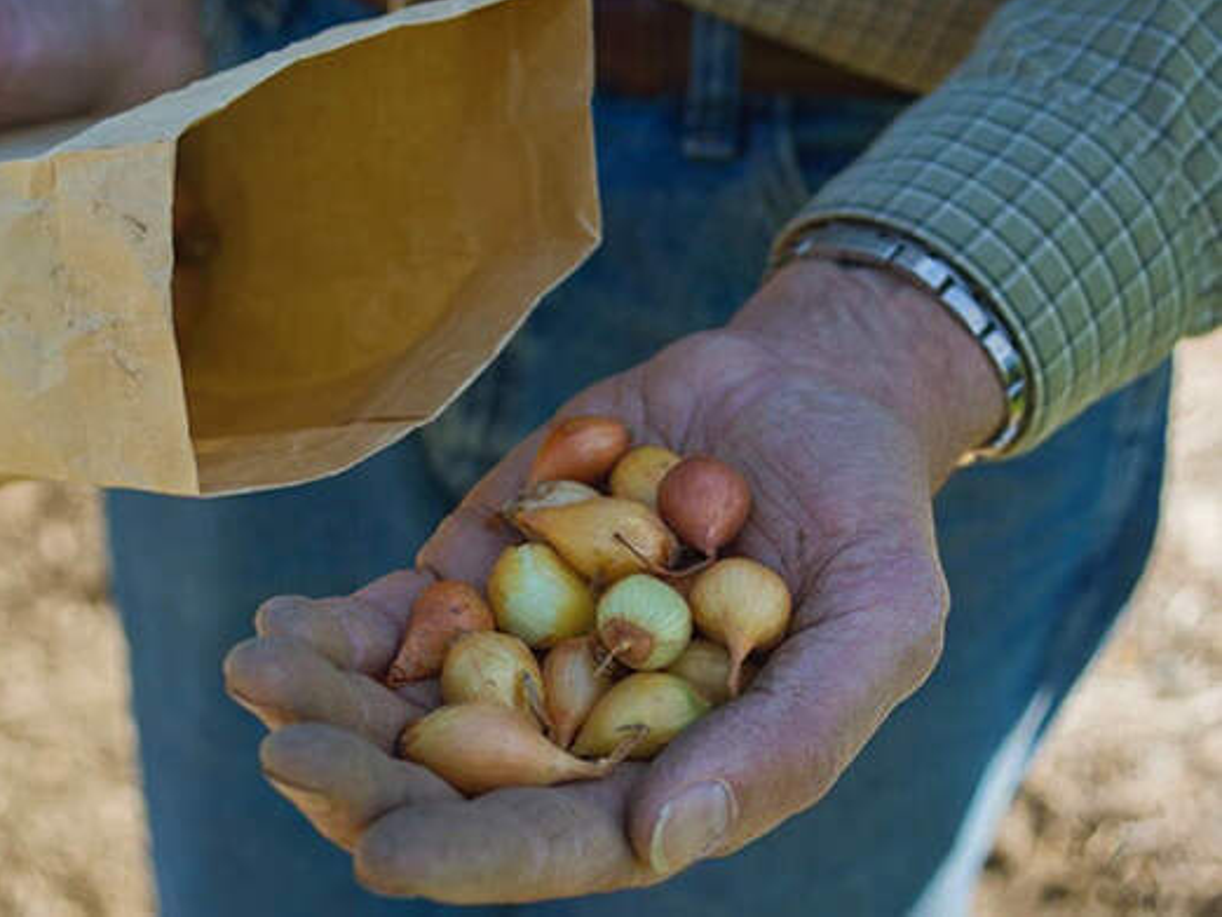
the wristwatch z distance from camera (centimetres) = 56.2
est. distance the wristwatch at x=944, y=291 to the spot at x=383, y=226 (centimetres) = 15.4
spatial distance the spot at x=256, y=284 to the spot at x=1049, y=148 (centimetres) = 21.7
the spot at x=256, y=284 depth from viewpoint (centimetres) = 63.8
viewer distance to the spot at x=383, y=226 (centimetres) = 62.2
